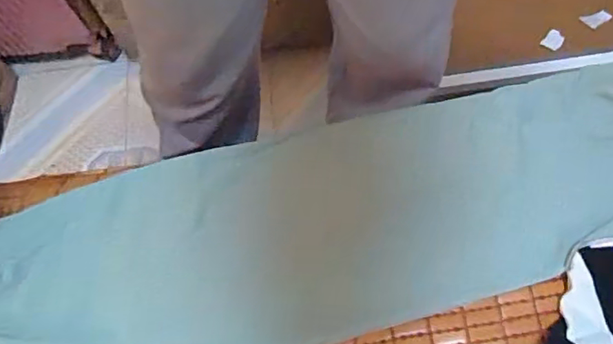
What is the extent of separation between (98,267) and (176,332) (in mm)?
96

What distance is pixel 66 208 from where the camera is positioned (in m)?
0.550

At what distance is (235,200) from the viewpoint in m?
0.532

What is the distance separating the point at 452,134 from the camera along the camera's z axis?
20.78 inches

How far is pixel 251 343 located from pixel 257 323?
1.7 cm

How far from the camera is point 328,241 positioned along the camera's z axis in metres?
0.502

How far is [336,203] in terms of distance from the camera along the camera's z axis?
51.6 cm

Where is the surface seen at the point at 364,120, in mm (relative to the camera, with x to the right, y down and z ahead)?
(62, -52, 540)

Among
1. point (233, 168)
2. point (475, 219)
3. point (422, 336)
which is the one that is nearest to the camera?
point (422, 336)

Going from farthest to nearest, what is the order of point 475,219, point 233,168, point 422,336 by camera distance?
point 233,168
point 475,219
point 422,336

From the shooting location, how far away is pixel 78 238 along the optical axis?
536mm

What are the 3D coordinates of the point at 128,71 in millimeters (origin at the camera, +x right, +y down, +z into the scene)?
(-372, -217, 1273)

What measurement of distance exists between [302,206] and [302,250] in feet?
0.146

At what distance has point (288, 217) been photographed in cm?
51.9

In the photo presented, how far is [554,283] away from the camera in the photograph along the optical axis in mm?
447

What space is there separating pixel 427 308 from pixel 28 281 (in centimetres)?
34.5

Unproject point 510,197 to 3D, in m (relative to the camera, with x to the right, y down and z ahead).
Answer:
(0.200, 0.026, 0.493)

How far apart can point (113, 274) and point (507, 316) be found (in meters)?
0.353

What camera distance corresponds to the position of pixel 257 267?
503mm

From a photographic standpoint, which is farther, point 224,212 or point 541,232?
point 224,212

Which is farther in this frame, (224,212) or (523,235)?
(224,212)

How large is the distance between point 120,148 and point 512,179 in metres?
0.918
